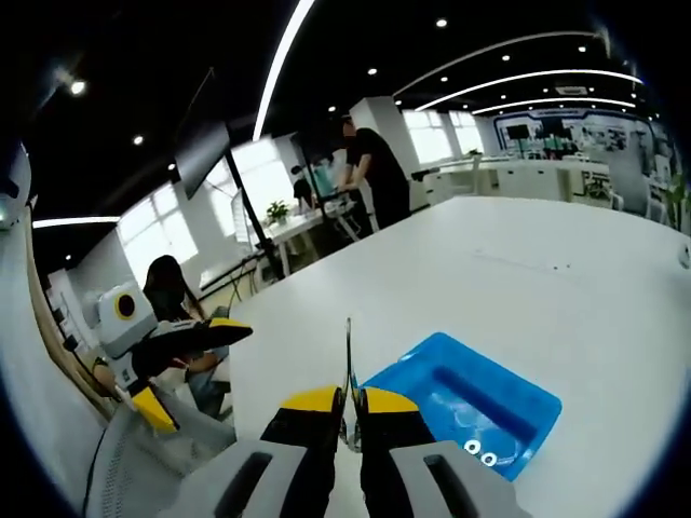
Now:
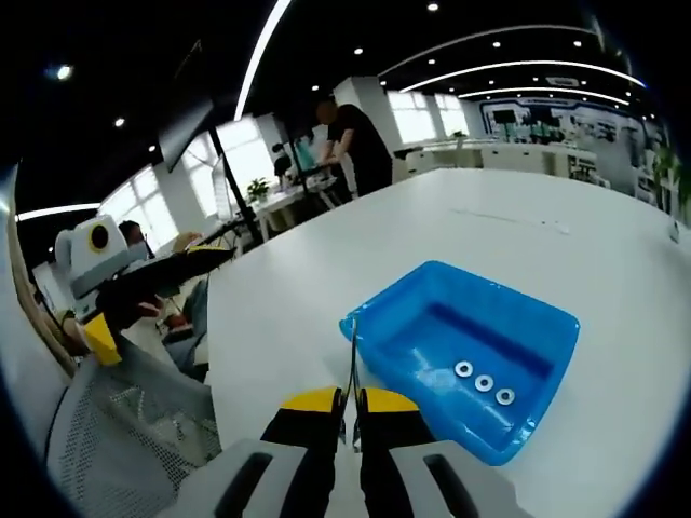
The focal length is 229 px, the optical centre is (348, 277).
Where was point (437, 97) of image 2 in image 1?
[452, 115]
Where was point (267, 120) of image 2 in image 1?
[285, 142]
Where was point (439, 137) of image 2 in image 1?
[456, 155]
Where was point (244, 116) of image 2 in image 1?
[263, 136]
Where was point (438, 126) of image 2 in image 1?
[454, 144]
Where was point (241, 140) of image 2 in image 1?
[260, 161]
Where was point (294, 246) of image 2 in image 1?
[314, 283]
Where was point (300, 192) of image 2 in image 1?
[319, 217]
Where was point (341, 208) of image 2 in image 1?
[360, 243]
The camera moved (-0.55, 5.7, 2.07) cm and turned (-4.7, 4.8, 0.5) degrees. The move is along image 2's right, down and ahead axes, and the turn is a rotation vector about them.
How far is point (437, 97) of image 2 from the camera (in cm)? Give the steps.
Same point in image 1: (452, 115)
Lens distortion: too large to triangulate
Estimated depth: about 439.4 cm
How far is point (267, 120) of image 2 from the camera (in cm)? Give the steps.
Same point in image 1: (285, 142)
Lens distortion: too large to triangulate
Estimated depth: about 339.2 cm
